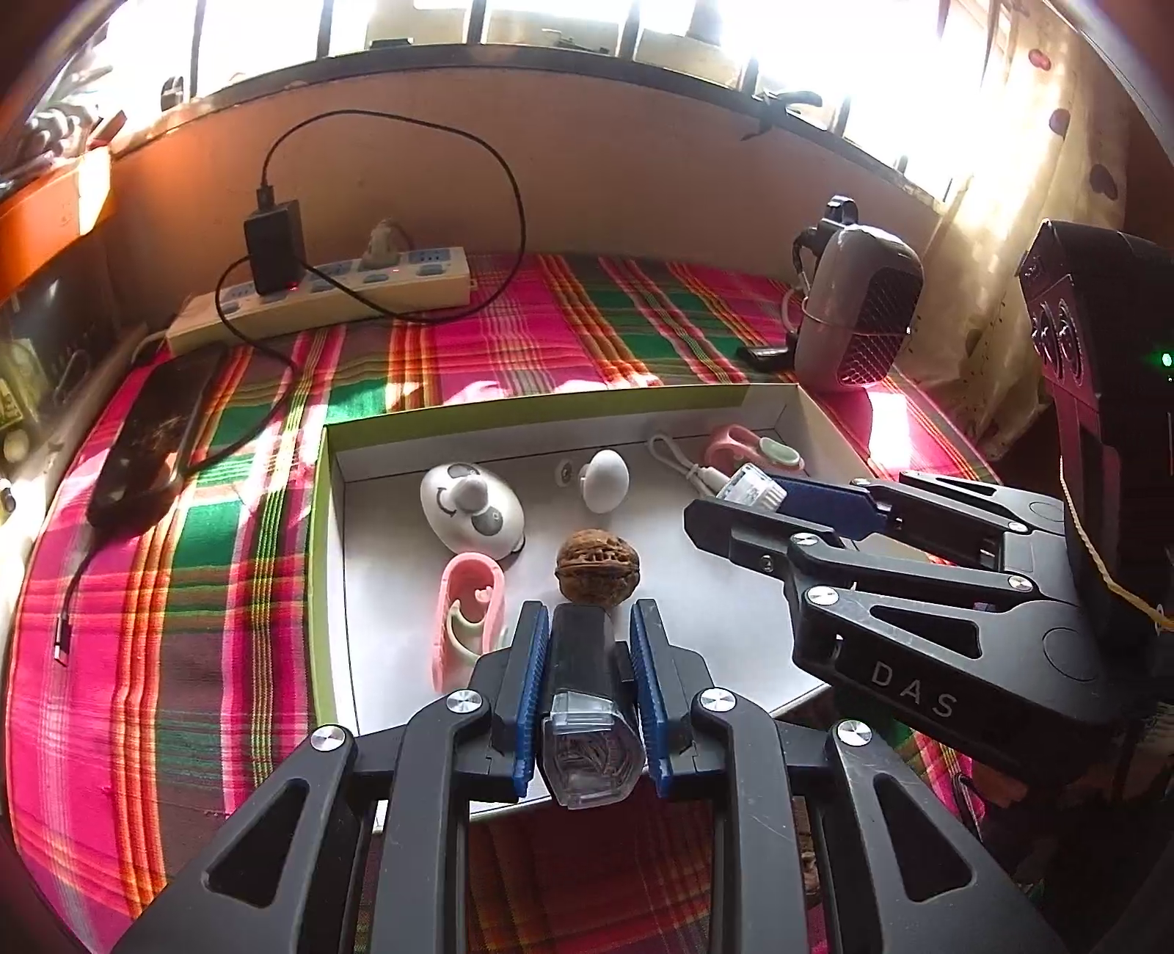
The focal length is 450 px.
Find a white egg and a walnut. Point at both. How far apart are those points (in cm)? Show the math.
White egg: at (607, 482), depth ≈ 18.0 cm
Walnut: at (596, 566), depth ≈ 15.0 cm
Offset across the image ≈ 3.0 cm
Depth offset = 18.0 - 15.0 = 3.0 cm
Total distance = √(offset across the image² + depth offset²) = √(3.0² + 3.0²) = 4.2 cm
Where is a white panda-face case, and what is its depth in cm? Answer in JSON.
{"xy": [472, 509], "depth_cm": 15.9}
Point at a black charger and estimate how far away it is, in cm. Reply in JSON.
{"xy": [274, 247], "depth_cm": 23.2}
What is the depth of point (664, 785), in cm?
6.6
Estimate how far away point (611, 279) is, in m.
0.385
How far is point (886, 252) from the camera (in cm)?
21.9
